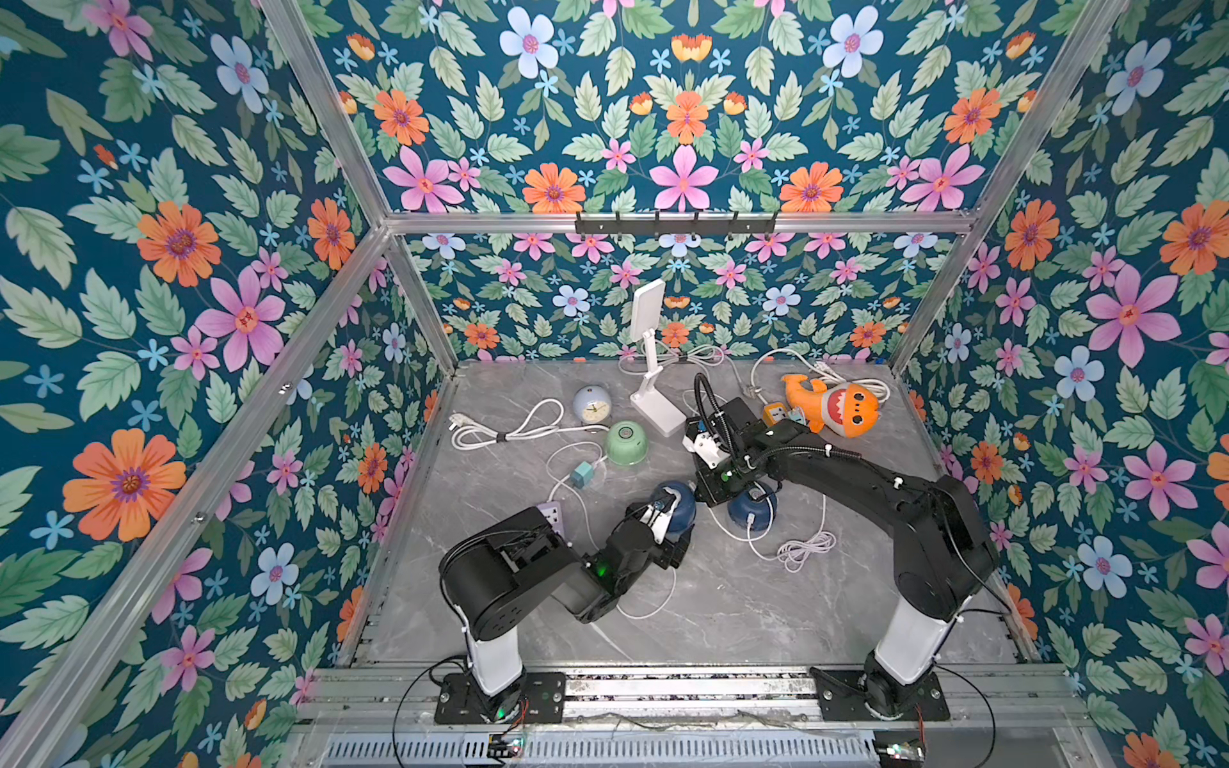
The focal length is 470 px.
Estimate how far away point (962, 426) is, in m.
1.03
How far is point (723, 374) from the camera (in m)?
1.21
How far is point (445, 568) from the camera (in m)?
0.50
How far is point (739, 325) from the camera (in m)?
1.18
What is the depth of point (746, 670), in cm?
78.7
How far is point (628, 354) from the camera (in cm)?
124.2
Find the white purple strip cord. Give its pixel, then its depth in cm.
(545, 418), 111.6 cm
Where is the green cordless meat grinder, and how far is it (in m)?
(626, 441), 0.945 m
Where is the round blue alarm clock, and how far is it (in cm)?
(592, 404), 104.2 cm
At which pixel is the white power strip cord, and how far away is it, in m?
(824, 371), 1.179 m
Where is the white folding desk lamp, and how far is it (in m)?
(647, 303), 0.867 m
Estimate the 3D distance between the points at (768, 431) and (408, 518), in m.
0.77
